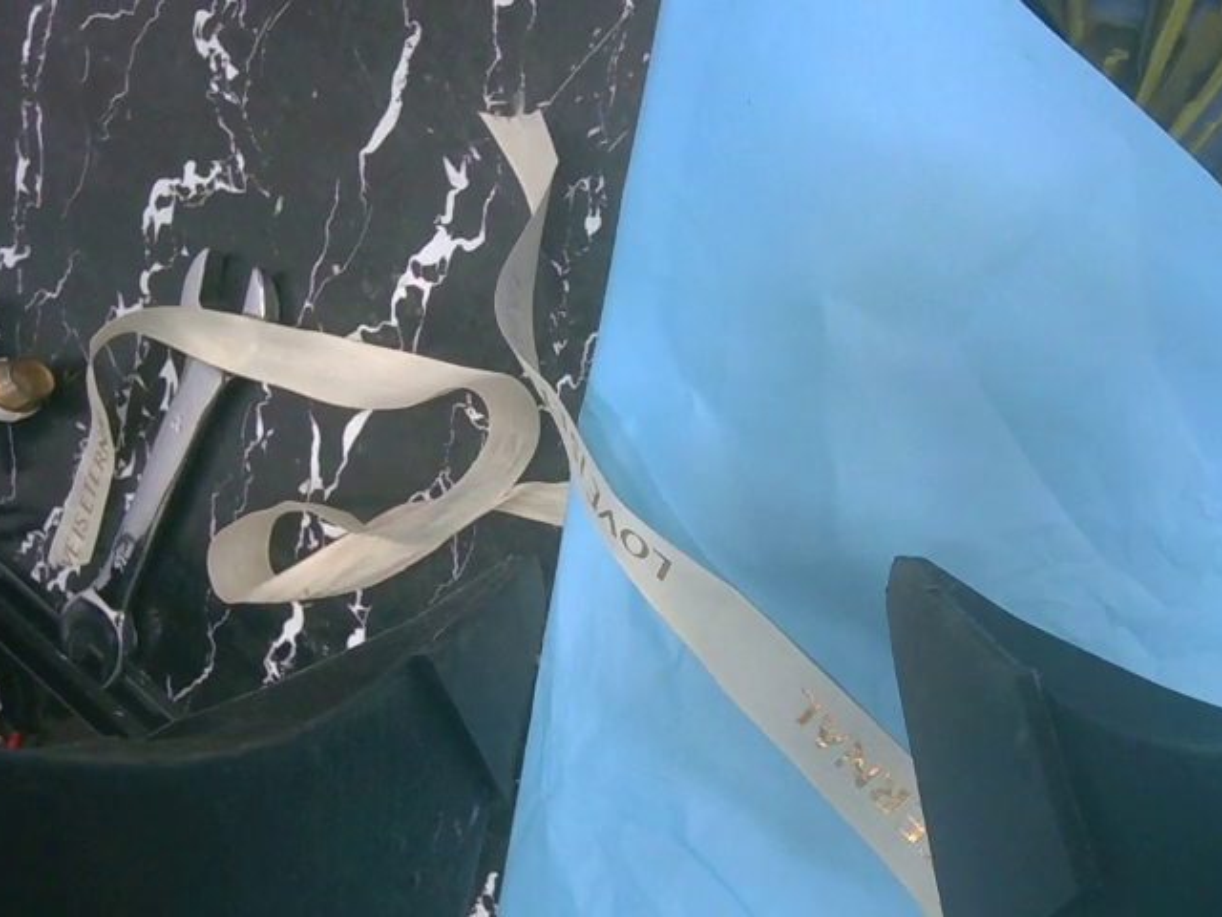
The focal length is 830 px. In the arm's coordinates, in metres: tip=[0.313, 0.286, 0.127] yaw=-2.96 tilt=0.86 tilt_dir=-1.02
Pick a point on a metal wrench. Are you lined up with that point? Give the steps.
Metal wrench: at (96, 619)
Spot straight below the gripper: (786, 517)
Error right in the picture ≈ -0.348 m
Error up in the picture ≈ -0.072 m
Picture right, in the arm's axes = (cos(yaw), sin(yaw)) = (cos(-2.96), sin(-2.96)) = (-0.984, -0.181)
Picture up, in the arm's axes = (-sin(yaw), cos(yaw)) = (0.181, -0.984)
Move = error right × picture right + error up × picture up = -0.348 × (-0.984, -0.181) + (-0.072) × (0.181, -0.984) = (0.329, 0.134) m
New position = tip + move = (0.313, 0.286) + (0.329, 0.134) = (0.642, 0.420) m
Distance to move = √(0.329² + 0.134²) = 0.355 m
Lined up (within 0.02 m)? 0.355 ≥ 0.02, so no
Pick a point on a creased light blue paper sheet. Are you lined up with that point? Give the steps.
Creased light blue paper sheet: at (974, 352)
Spot straight below the gripper: (786, 517)
Error right in the picture ≈ 0.044 m
Error up in the picture ≈ 0.039 m
Picture right, in the arm's axes = (cos(yaw), sin(yaw)) = (cos(-2.96), sin(-2.96)) = (-0.984, -0.181)
Picture up, in the arm's axes = (-sin(yaw), cos(yaw)) = (0.181, -0.984)
Move = error right × picture right + error up × picture up = 0.044 × (-0.984, -0.181) + 0.039 × (0.181, -0.984) = (-0.036, -0.046) m
New position = tip + move = (0.313, 0.286) + (-0.036, -0.046) = (0.277, 0.240) m
Distance to move = √((-0.036)² + (-0.046)²) = 0.058 m
Lined up (within 0.02 m)? 0.058 ≥ 0.02, so no
